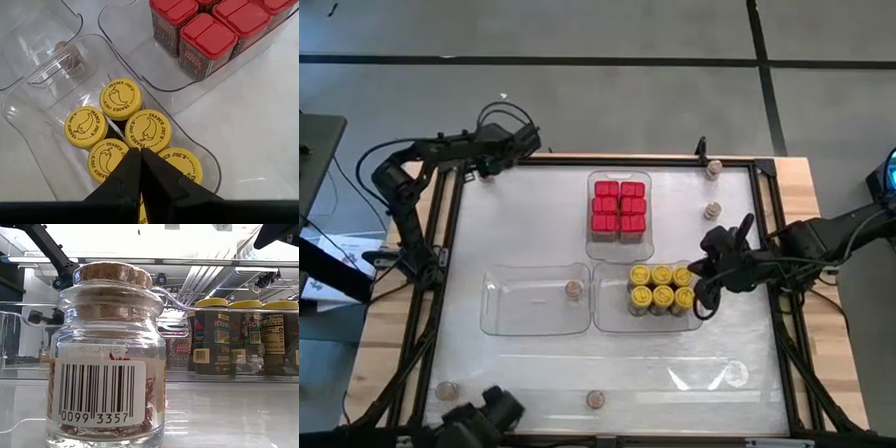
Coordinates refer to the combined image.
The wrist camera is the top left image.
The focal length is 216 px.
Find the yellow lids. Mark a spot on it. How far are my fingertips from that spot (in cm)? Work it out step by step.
Where the fingertips would meet: at (142, 156), depth ≈ 10.9 cm
Yellow lids: at (120, 97), depth ≈ 25.0 cm
Forward = object depth - fingertip depth = 25.0 - 10.9 = 14.1 cm
Right of the fingertips ≈ -1.1 cm
Down from the fingertips ≈ -4.4 cm
Total distance = √(forward² + right² + down²) = √(14.1² + (-1.1)² + (-4.4)²) = 14.8 cm
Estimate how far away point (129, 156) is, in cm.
9.2
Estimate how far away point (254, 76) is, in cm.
33.9
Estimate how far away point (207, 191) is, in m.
0.064
